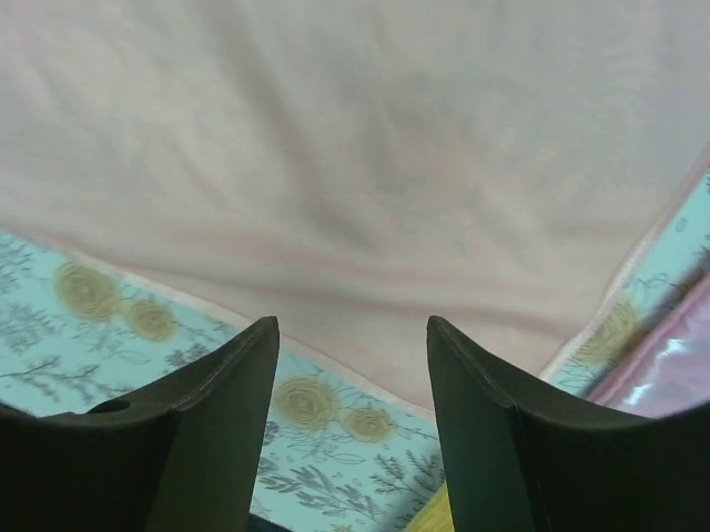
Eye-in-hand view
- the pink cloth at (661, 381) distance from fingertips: 17.9 centimeters
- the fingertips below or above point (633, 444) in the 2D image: above
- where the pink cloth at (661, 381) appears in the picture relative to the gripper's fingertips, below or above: below
